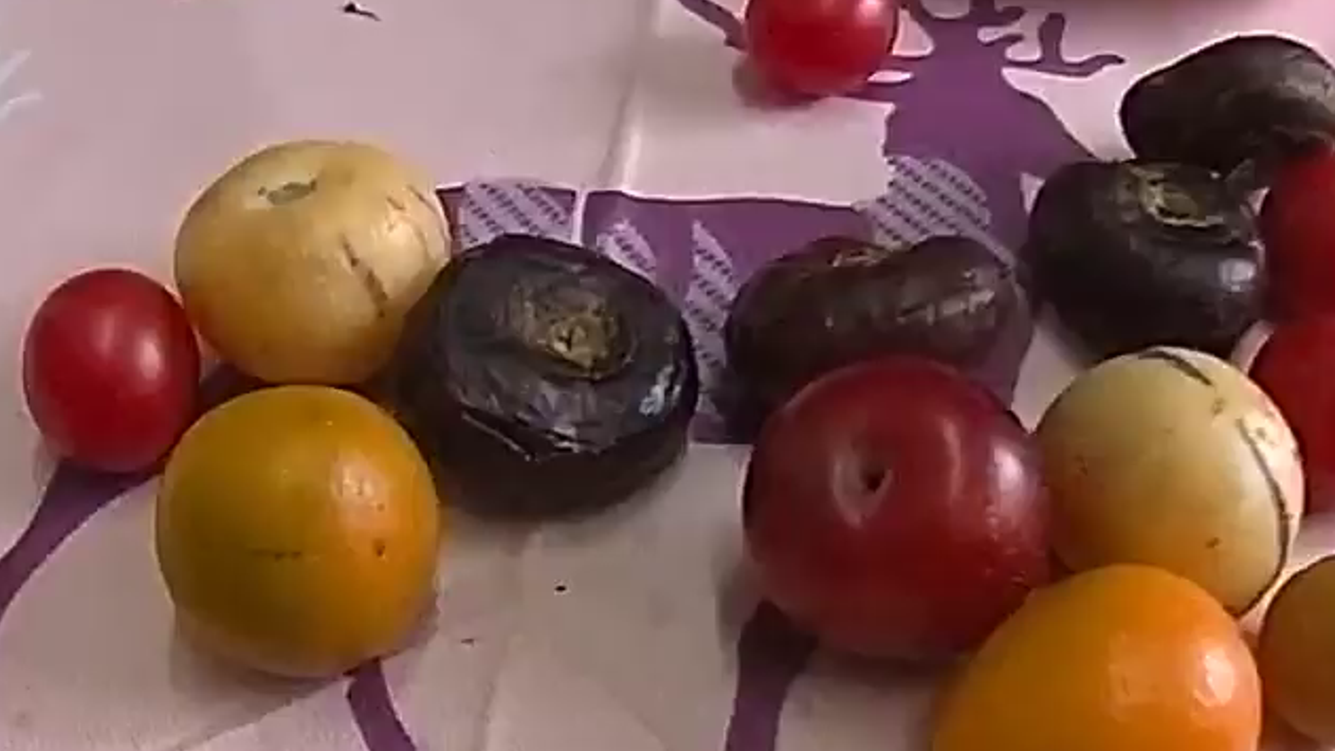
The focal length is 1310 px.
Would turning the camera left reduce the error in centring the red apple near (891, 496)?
No.
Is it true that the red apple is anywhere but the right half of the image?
No.
